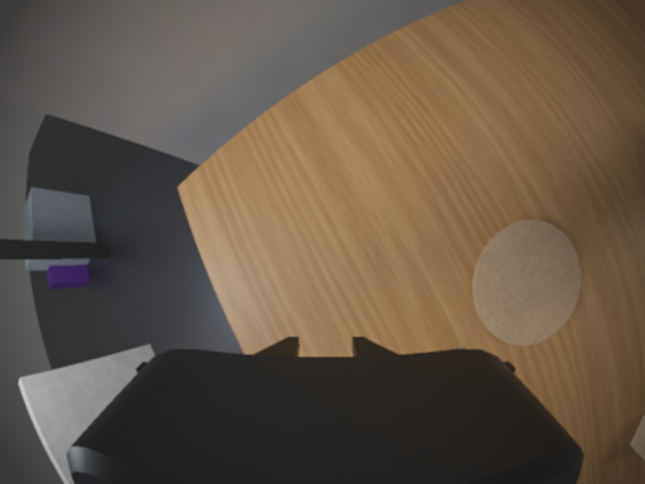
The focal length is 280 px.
Input: Of the coaster seen at <527, 282> and the surface at <352, 24>, which one is farther from the camera? Tell me briefly.
Output: The surface at <352, 24>, by depth.
Input: Of the surface at <119, 85> and the surface at <585, 217>, which one is farther from the camera? Tell me briefly.
Output: The surface at <119, 85>, by depth.
Input: What's the depth of the surface at <418, 132> in this frame? Tell me briefly.
Output: Looks like 18.8 centimetres.
Input: I need the actual distance from the coaster seen at <527, 282> to the surface at <352, 24>, not the on-screen one. Answer in a sentence.
Output: My estimate is 29.5 centimetres.
Input: distance from the surface at <119, 85> to the surface at <428, 140>? Answer in a sentence.
Output: That's roughly 26.3 centimetres.
